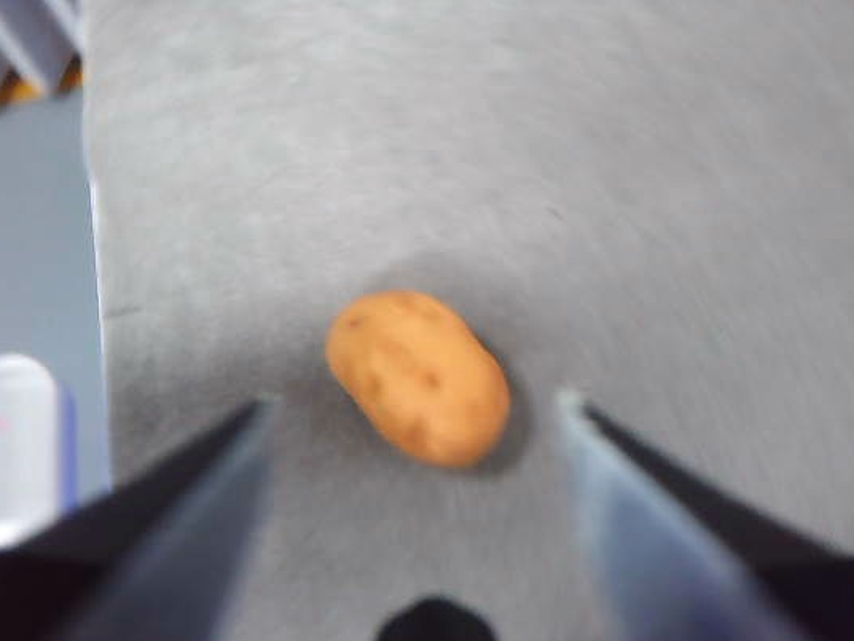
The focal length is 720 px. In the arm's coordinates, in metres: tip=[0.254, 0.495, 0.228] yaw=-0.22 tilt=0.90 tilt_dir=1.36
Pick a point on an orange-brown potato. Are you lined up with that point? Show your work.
Orange-brown potato: at (418, 375)
Going straight down, the gripper lands at: (425, 575)
Gap right in the picture ≈ -0.004 m
Gap up in the picture ≈ 0.070 m
Picture right, in the arm's axes = (cos(yaw), sin(yaw)) = (cos(-0.22), sin(-0.22)) = (0.976, -0.218)
Picture up, in the arm's axes = (-sin(yaw), cos(yaw)) = (0.218, 0.976)
Move = gap right × picture right + gap up × picture up = -0.004 × (0.976, -0.218) + 0.070 × (0.218, 0.976) = (0.011, 0.069) m
New position = tip + move = (0.254, 0.495) + (0.011, 0.069) = (0.265, 0.564) m
Distance to move = √(0.011² + 0.069²) = 0.070 m
Lined up (within 0.02 m)? 0.070 ≥ 0.02, so no
